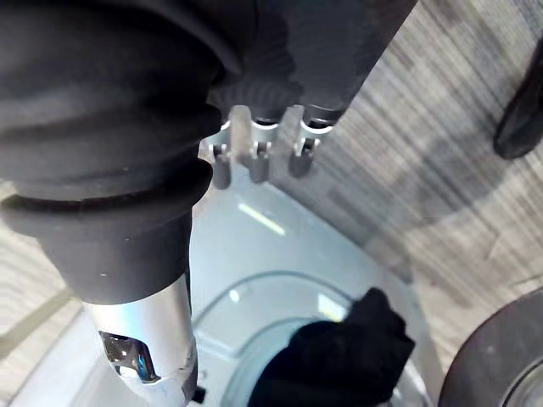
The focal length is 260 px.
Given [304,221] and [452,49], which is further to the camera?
[304,221]

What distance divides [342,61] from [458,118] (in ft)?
1.680

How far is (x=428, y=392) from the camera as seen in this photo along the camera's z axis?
1.412ft

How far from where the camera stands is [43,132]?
4.4 centimetres

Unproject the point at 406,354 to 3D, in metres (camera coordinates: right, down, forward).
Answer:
(0.233, 0.229, 0.419)

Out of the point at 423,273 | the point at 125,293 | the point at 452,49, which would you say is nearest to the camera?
the point at 125,293

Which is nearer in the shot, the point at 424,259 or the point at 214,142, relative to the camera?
the point at 214,142

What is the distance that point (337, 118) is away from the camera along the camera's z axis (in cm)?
11.9

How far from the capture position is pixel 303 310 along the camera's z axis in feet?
1.310

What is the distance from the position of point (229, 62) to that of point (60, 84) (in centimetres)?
3.6

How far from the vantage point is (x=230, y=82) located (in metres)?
0.076

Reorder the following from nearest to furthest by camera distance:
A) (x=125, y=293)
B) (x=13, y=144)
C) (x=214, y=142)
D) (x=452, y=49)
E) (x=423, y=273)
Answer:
(x=13, y=144), (x=125, y=293), (x=214, y=142), (x=452, y=49), (x=423, y=273)

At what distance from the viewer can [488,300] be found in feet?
2.245

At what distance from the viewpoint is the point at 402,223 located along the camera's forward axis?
1.952 feet

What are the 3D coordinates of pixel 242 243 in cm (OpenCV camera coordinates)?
(-3.7, 4.9, 42.1)

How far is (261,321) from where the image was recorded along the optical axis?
0.352 metres

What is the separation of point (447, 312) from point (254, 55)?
90.7cm

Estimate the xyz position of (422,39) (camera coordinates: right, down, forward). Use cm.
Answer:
(24.7, -27.4, 39.9)

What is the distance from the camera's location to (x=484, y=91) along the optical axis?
0.426m

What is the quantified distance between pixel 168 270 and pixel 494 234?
2.437 ft

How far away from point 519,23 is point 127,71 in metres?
0.579

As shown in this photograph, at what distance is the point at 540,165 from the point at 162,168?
0.694 m

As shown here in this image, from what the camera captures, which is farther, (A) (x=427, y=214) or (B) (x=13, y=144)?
(A) (x=427, y=214)
